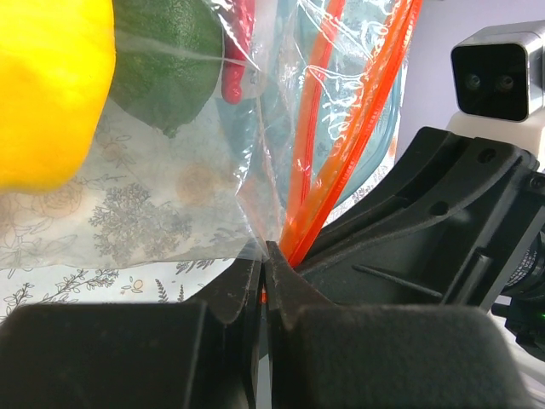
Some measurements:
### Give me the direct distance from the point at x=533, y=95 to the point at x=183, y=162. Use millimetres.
221 mm

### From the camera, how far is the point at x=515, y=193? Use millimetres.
154 mm

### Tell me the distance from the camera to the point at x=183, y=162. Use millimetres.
263 mm

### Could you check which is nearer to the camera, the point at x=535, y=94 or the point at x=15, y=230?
the point at x=535, y=94

